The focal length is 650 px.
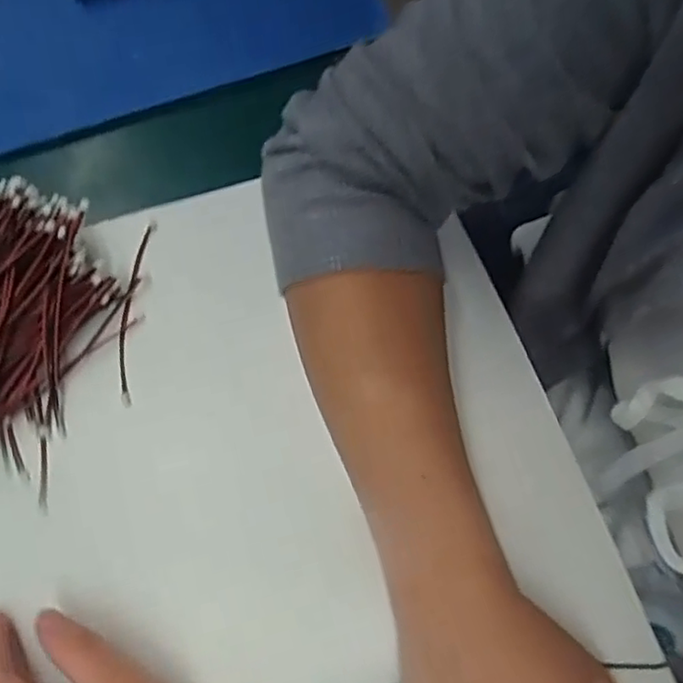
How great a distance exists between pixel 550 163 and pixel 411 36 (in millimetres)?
80

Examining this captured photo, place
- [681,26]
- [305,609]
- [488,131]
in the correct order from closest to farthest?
[681,26]
[488,131]
[305,609]

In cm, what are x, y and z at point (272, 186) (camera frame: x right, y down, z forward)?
(-3.4, -7.6, 32.2)

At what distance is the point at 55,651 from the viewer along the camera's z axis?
0.261 m

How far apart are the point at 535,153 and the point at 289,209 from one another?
0.363ft

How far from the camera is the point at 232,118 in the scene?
0.420m

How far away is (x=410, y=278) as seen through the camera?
30.4 cm

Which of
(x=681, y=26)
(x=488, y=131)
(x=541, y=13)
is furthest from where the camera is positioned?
(x=488, y=131)

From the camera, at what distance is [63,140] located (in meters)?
0.391

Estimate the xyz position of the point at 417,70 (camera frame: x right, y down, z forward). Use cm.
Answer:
(3.0, -10.9, 27.3)

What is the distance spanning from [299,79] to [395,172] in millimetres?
164

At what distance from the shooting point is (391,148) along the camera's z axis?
0.942 feet

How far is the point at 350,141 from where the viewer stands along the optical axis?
0.290m

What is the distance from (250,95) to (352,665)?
1.106ft

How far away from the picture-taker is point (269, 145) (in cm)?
32.6

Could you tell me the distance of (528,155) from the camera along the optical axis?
287mm

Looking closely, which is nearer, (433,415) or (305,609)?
(433,415)

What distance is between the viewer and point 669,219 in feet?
0.812

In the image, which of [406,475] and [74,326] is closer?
[406,475]

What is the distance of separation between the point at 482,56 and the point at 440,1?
3.4 cm

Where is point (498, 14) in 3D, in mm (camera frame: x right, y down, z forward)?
(58, -121, 256)

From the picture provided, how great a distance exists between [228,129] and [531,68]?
0.223 meters
